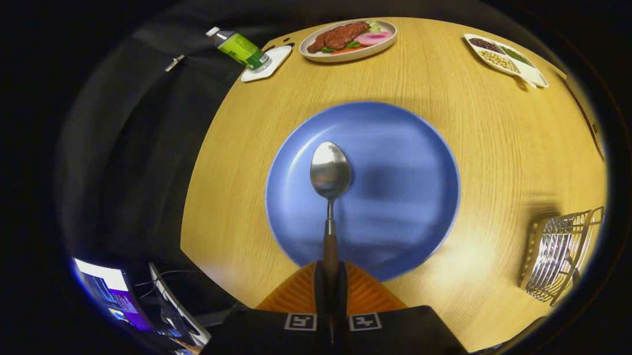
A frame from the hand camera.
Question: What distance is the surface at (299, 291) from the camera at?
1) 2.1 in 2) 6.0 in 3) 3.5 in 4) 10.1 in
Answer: 3

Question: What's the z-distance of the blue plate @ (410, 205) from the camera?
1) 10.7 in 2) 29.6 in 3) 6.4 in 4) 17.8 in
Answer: 3

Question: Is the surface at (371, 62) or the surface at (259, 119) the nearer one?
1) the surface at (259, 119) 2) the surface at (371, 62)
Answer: 2

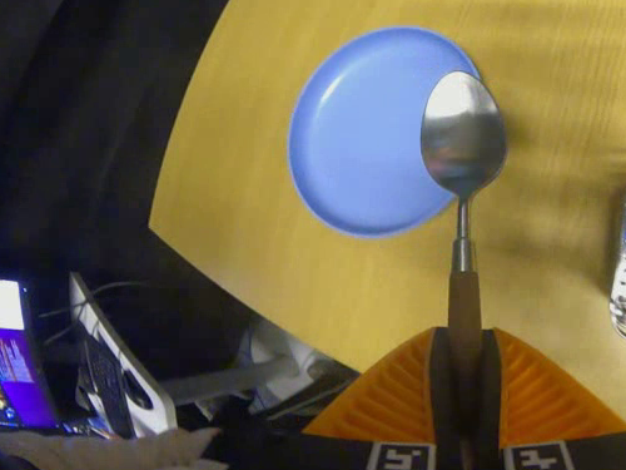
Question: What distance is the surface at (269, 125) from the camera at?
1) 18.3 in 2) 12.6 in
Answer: 1

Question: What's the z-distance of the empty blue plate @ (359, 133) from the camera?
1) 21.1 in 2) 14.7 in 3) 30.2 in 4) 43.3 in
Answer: 2

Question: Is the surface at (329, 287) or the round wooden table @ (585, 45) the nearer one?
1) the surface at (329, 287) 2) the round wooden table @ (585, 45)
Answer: 2

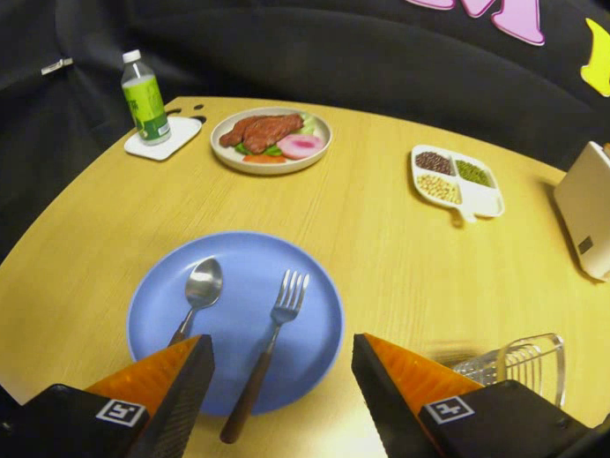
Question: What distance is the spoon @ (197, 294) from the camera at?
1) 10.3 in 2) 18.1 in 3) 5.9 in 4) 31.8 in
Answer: 1

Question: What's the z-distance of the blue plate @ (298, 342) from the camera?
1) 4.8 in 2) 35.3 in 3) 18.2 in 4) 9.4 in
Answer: 4

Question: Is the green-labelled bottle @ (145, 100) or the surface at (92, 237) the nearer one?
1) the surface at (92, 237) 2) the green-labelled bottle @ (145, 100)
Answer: 1

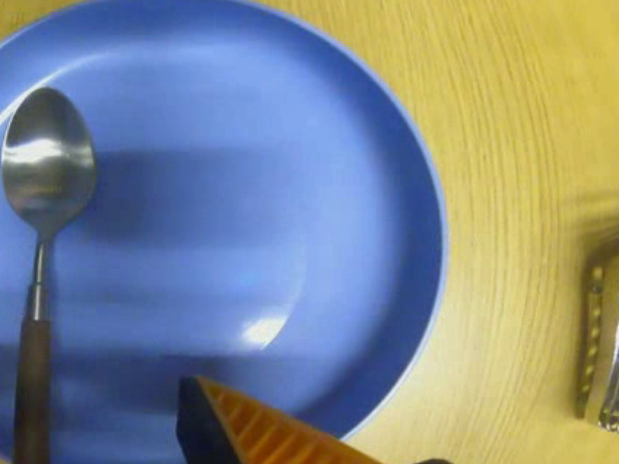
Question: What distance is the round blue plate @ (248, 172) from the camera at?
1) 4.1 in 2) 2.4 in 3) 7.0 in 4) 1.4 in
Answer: 3

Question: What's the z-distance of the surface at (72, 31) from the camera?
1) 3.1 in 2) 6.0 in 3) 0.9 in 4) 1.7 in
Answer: 2

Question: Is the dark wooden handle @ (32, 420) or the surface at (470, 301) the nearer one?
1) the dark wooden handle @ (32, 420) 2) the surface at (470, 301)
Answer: 1

